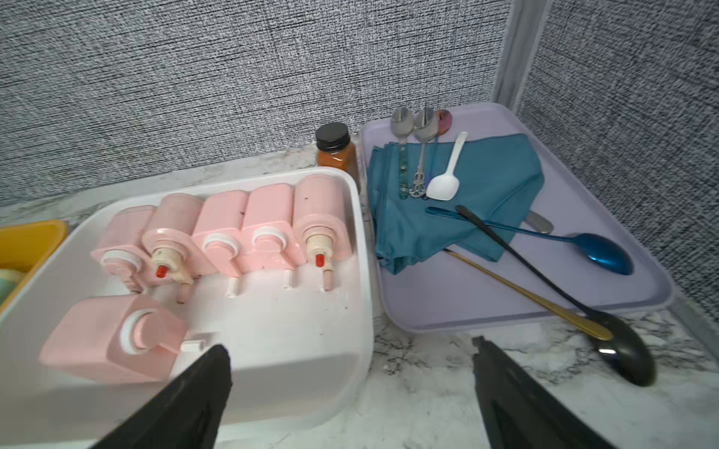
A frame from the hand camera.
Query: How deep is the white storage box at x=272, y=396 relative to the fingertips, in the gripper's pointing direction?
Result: About 7.4 cm.
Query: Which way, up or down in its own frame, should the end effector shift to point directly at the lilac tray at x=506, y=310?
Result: Down.
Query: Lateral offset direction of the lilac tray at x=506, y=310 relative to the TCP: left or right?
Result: Right.
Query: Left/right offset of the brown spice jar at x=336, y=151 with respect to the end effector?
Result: Left 2.0 cm.
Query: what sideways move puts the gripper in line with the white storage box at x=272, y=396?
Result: Left 7.2 cm.
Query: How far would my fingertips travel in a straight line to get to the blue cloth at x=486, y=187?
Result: About 32.0 cm.
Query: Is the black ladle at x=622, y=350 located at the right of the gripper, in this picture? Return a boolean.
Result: True
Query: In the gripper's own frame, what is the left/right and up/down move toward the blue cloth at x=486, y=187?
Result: Right 18.2 cm / down 2.9 cm.
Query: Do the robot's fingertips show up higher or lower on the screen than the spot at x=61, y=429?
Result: Higher.
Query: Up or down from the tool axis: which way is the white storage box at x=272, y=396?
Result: Down.
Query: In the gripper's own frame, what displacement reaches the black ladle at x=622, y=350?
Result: Right 22.0 cm / down 9.3 cm / forward 7.7 cm.
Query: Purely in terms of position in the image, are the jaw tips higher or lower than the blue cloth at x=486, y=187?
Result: Lower.
